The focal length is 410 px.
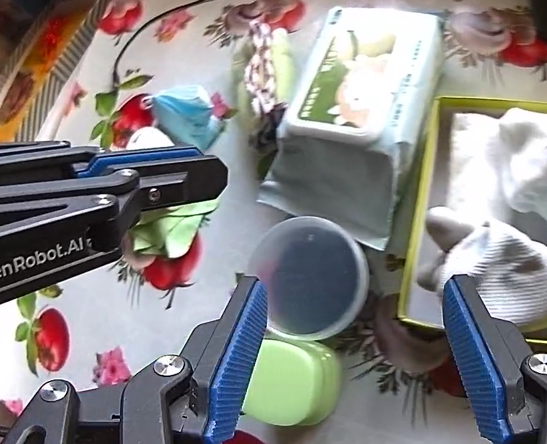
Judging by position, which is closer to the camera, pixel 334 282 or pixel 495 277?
pixel 495 277

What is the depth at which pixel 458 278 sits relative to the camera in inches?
4.25

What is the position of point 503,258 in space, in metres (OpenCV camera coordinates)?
(0.115, 0.021, 0.184)

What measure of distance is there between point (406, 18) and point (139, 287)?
1.012ft

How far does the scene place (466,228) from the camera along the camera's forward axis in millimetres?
198

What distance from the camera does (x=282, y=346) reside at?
0.218 meters

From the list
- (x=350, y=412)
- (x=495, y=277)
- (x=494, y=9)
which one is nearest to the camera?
(x=495, y=277)

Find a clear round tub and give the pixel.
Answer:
(310, 276)

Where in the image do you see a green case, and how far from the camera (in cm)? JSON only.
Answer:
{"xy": [290, 383], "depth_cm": 21.0}

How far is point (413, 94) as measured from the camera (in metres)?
0.234

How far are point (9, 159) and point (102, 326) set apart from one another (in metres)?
0.252

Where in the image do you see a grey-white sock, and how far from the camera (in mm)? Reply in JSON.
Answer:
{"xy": [506, 273], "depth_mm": 184}

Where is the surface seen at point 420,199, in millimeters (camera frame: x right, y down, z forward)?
(89, -13, 237)

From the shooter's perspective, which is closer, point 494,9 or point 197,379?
point 197,379

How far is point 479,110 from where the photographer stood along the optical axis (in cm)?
24.2

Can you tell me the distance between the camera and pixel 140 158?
0.529 ft

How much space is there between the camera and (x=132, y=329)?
34.0 cm

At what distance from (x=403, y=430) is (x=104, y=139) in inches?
16.11

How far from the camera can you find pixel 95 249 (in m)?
0.115

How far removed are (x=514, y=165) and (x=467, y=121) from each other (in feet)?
0.159
